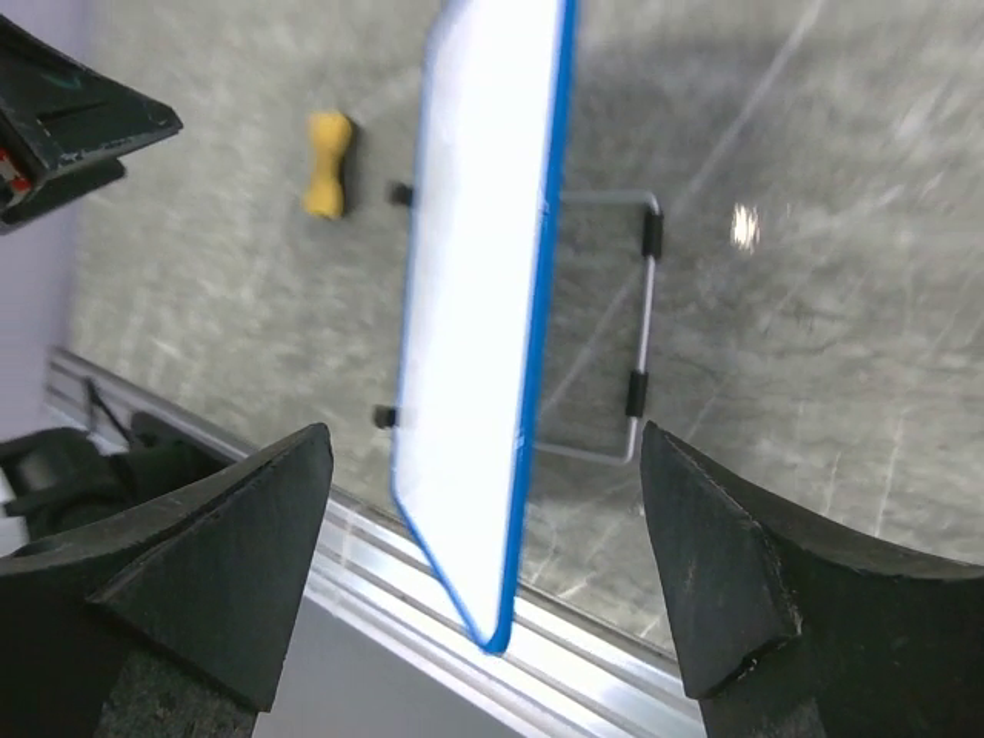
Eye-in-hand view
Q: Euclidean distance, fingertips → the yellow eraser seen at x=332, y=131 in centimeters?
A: 35.8 cm.
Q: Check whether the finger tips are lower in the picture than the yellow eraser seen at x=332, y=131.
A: Yes.
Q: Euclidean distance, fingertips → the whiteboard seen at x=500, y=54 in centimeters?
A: 18.8 cm.
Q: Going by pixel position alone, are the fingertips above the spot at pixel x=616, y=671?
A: Yes.
